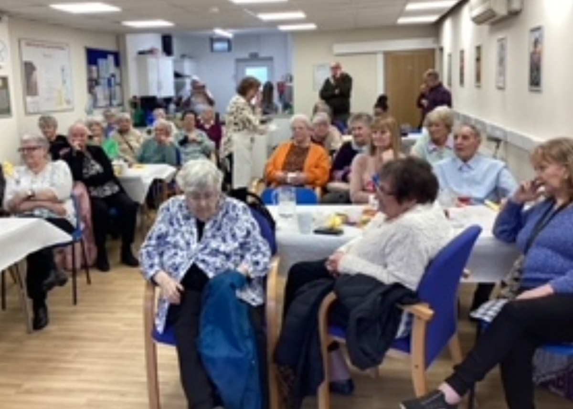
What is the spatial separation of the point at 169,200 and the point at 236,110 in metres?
4.13

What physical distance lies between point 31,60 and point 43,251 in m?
5.09

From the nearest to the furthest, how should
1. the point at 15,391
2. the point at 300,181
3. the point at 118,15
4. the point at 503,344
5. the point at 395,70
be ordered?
the point at 503,344, the point at 15,391, the point at 300,181, the point at 118,15, the point at 395,70

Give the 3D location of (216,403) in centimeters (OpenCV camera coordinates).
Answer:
(-26, 74, 227)

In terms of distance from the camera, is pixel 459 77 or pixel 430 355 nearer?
pixel 430 355

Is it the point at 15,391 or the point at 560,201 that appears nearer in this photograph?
the point at 560,201

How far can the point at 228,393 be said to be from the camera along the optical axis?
7.34 ft

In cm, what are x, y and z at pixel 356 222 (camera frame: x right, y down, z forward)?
(34, 8, 294)

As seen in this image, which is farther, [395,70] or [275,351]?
[395,70]

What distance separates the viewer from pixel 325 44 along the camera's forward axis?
11898mm

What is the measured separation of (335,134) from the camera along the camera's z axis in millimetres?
5535

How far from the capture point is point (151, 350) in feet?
8.02

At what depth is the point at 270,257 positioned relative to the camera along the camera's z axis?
2609mm

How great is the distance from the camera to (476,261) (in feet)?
8.63

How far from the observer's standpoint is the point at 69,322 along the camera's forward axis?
3623 mm

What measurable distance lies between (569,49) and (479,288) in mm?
2046

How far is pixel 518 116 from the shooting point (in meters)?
5.82

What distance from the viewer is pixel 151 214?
6.05 metres

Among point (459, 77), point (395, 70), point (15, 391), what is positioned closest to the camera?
point (15, 391)

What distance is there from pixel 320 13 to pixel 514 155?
3.83 meters

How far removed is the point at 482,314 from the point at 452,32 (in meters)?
8.32

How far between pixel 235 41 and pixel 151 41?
3569mm

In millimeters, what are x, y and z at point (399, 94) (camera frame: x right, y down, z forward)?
(2194, -2134, 11891)
